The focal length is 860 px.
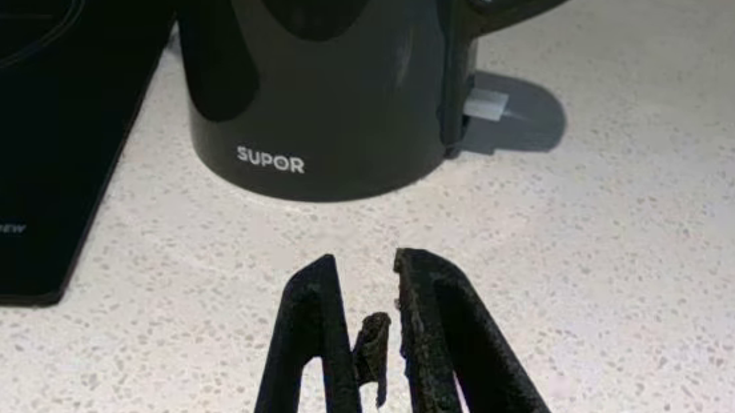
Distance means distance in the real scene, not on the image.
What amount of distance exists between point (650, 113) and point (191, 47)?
241 mm

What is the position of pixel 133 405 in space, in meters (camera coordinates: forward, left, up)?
(0.308, 0.086, -0.073)

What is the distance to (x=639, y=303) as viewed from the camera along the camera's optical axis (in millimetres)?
358

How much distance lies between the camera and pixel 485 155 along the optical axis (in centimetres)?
44.0

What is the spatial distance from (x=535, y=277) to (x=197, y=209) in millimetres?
154

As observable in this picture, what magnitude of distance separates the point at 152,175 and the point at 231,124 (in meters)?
0.052

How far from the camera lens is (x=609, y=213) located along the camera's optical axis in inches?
15.92

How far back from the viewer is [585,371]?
32.8cm

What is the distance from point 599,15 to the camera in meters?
0.562

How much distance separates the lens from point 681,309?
355 millimetres

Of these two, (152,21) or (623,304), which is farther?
(152,21)

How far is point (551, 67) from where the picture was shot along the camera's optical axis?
51.0 centimetres

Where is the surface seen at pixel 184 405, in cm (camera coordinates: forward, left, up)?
(30.8, 6.7, -7.3)

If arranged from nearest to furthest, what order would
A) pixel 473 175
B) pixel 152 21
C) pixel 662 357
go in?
pixel 662 357 < pixel 473 175 < pixel 152 21

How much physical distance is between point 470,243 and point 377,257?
0.043 meters

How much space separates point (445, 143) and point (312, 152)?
0.227ft

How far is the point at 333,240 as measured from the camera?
0.382 m

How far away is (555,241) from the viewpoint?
1.272 feet

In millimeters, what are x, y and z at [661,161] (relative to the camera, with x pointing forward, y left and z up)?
(439, -143, 20)

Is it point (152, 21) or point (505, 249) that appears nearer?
point (505, 249)

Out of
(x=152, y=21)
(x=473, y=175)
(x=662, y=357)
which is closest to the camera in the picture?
(x=662, y=357)

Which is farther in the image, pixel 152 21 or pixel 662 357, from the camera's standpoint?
pixel 152 21

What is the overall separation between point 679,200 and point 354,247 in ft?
0.509
